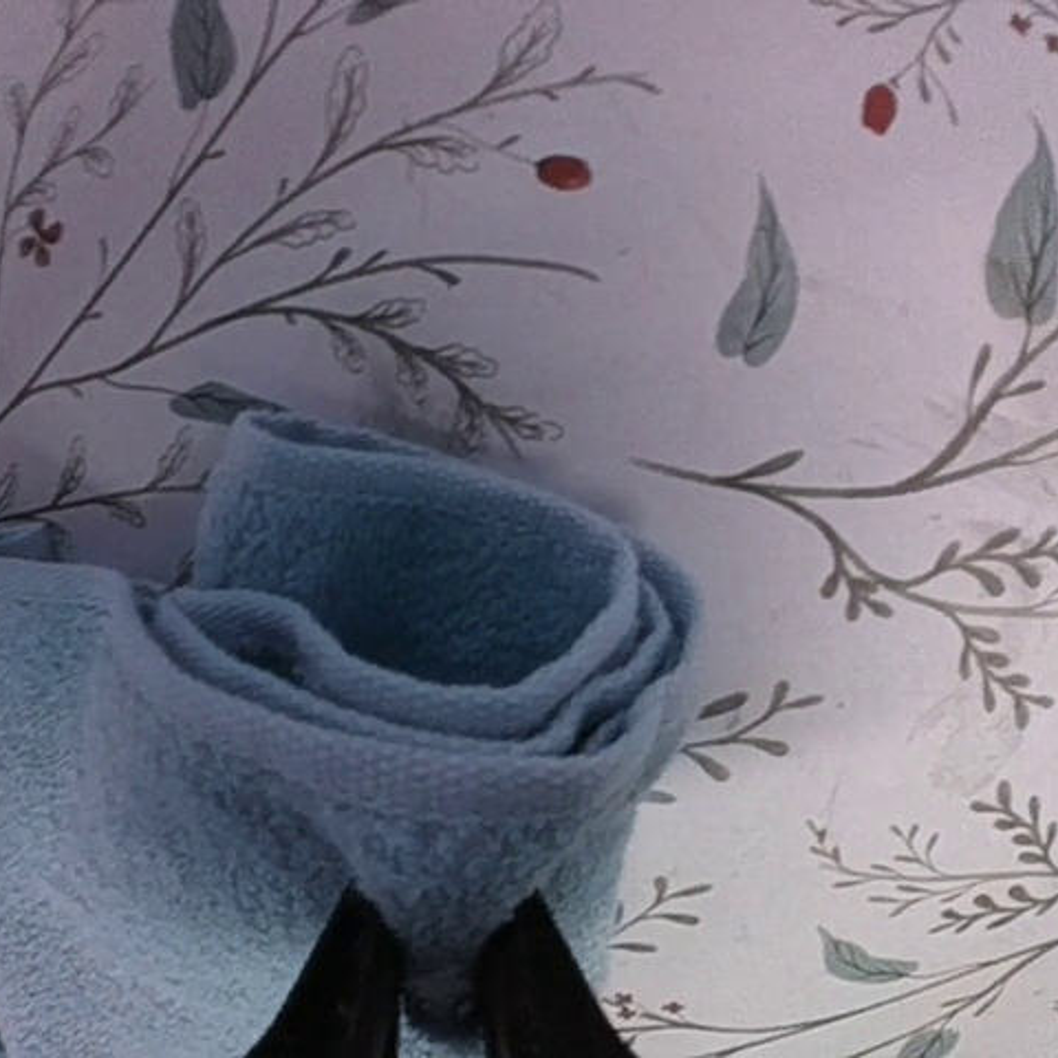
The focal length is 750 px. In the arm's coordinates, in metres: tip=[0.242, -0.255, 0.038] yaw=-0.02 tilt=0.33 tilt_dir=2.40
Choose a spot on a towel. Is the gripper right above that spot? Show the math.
Towel: pixel (155, 792)
Going straight down, the gripper lands at: (495, 766)
Gap right in the image ≈ -0.048 m
Gap up in the image ≈ 0.005 m (measured parallel to the ground, though from here the point appears below the landing spot)
Image right, in the arm's axes = (cos(yaw), sin(yaw)) = (cos(-0.02), sin(-0.02)) = (1.000, -0.020)
Image up, in the arm's axes = (-sin(yaw), cos(yaw)) = (0.020, 1.000)
Move = gap right × image right + gap up × image up = -0.048 × (1.000, -0.020) + 0.005 × (0.020, 1.000) = (-0.048, 0.006) m
Target = tip + move = (0.242, -0.255) + (-0.048, 0.006) = (0.194, -0.249) m
Distance to move = √((-0.048)² + 0.006²) = 0.048 m
Lined up (within 0.02 m)? 0.048 ≥ 0.02, so no
